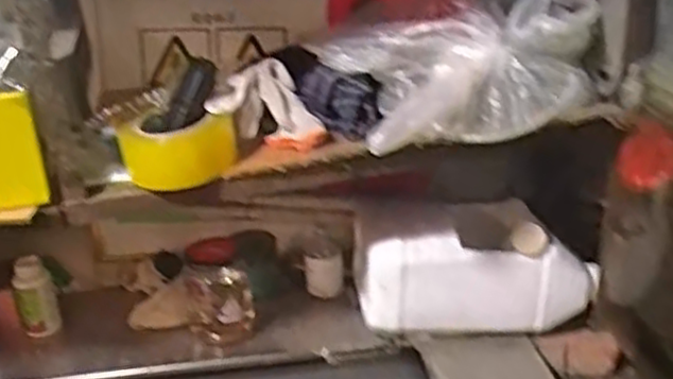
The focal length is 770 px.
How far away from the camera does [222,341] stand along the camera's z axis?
97.8 centimetres

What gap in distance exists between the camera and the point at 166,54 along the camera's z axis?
3.277 feet

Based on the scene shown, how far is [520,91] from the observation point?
0.792 metres

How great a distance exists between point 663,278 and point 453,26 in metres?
0.359

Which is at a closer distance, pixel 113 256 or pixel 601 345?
pixel 601 345

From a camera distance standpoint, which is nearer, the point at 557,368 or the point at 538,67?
the point at 538,67

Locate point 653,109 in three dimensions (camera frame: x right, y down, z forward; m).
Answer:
(0.307, -0.076, 0.794)

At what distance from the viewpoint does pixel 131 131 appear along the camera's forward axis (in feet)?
2.547

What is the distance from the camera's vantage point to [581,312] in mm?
955

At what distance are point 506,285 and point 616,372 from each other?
196 mm

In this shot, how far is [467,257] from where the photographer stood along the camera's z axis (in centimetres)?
91.8

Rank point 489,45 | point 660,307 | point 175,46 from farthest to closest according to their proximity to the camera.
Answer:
point 175,46
point 660,307
point 489,45

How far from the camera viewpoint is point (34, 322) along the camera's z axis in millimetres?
987

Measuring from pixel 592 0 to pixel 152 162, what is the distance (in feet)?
1.705

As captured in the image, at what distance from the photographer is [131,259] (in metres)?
1.109

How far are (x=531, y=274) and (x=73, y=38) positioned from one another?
1.915ft

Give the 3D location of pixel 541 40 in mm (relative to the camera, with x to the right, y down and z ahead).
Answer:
(216, -156, 855)

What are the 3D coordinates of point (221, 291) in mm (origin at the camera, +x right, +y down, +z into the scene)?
(-145, 128, 957)

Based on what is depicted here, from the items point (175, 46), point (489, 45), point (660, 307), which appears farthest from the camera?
point (175, 46)

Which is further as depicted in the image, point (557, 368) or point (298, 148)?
point (557, 368)

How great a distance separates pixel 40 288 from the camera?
980 millimetres

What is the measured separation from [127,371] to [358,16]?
533mm

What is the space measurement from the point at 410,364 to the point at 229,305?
0.232 meters
